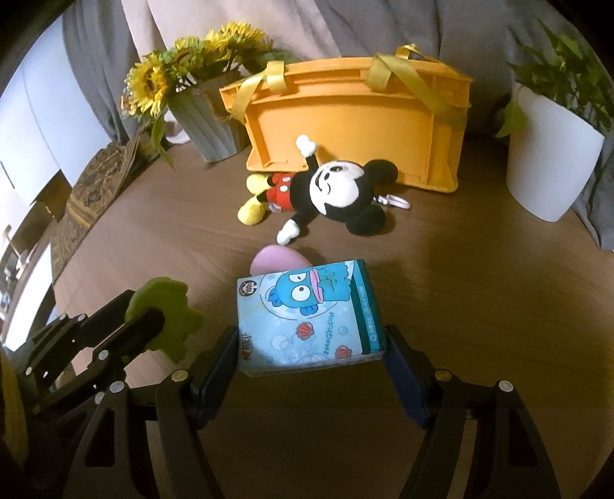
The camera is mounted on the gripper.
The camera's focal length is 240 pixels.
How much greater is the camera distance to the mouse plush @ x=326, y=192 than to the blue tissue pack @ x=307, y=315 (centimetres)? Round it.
10 centimetres

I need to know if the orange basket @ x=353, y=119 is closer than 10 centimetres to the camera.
nope

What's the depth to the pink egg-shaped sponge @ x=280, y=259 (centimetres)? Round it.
18 centimetres

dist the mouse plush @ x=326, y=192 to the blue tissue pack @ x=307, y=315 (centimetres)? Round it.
13 centimetres

